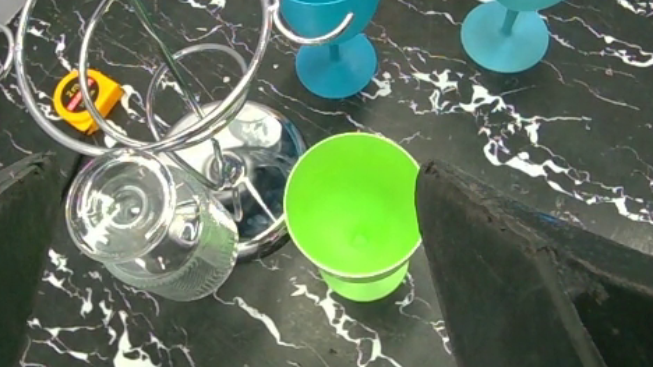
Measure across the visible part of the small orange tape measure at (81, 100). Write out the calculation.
Real size ~ 5.5 cm
Edges: (67, 120), (101, 74)
Size in the image = sqrt((101 - 67)**2 + (120 - 74)**2) = 57 px
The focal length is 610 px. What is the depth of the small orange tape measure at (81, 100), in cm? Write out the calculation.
Distance from the camera = focal length * real size / size in the image = 610 * 5.5 / 57 = 58.9 cm
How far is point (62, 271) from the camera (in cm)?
53.4
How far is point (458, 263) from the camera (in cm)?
12.1
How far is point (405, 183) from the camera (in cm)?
34.8
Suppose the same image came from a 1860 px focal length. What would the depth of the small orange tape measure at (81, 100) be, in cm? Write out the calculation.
Distance from the camera = focal length * real size / size in the image = 1860 * 5.5 / 57 = 179.5 cm
